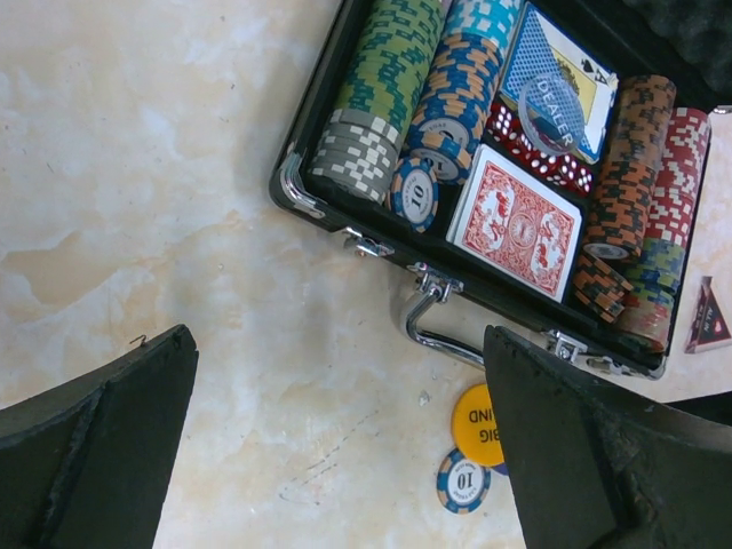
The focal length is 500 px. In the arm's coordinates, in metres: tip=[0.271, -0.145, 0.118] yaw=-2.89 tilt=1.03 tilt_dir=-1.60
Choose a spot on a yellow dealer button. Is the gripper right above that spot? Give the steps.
Yellow dealer button: pixel (474, 420)
Where the gripper would land: (247, 333)
Offset right in the image ≈ 0.141 m
Offset up in the image ≈ -0.053 m
Image right, in the arm's axes = (cos(yaw), sin(yaw)) = (cos(-2.89), sin(-2.89)) = (-0.969, -0.249)
Image up, in the arm's axes = (-sin(yaw), cos(yaw)) = (0.249, -0.969)
Move = offset right · image right + offset up · image up = 0.141 · (-0.969, -0.249) + (-0.053) · (0.249, -0.969) = (-0.150, 0.016) m
New position = tip + move = (0.271, -0.145) + (-0.150, 0.016) = (0.121, -0.129) m
Distance to move = √((-0.150)² + 0.016²) = 0.151 m
Lined up (within 0.02 m)? 0.151 ≥ 0.02, so no
